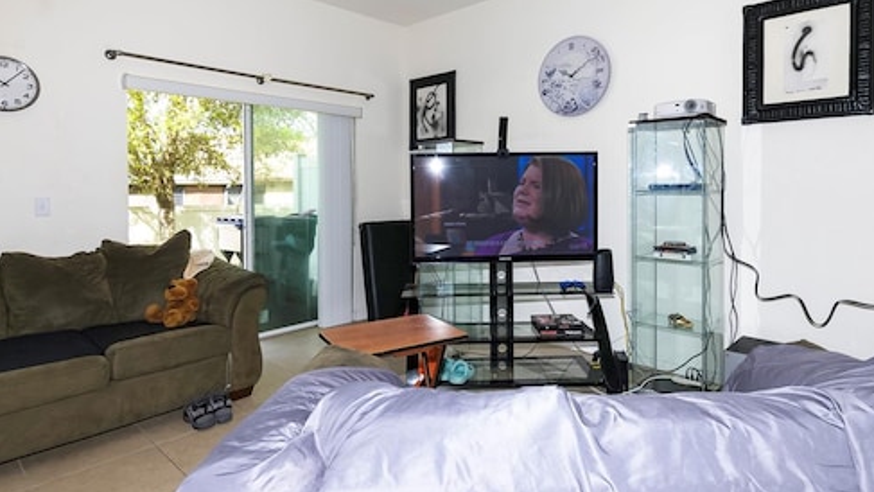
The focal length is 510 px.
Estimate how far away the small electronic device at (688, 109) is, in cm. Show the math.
Edges: (653, 110), (716, 107)
Physical size: about 33.9 cm
Apparent size = sqrt((716 - 653)^2 + (110 - 107)^2) = 63 px
Distance from the camera = focal length * physical size / apparent size = 510 * 33.9 / 63 = 274.4 cm
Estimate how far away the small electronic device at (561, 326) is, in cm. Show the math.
Edges: (531, 325), (589, 326)
Physical size: about 33.6 cm
Apparent size = sqrt((589 - 531)^2 + (326 - 325)^2) = 58 px
Distance from the camera = focal length * physical size / apparent size = 510 * 33.6 / 58 = 295.4 cm
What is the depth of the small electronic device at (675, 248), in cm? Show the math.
Edges: (654, 246), (697, 249)
Physical size: about 24.9 cm
Apparent size = sqrt((697 - 654)^2 + (249 - 246)^2) = 43 px
Distance from the camera = focal length * physical size / apparent size = 510 * 24.9 / 43 = 295.3 cm
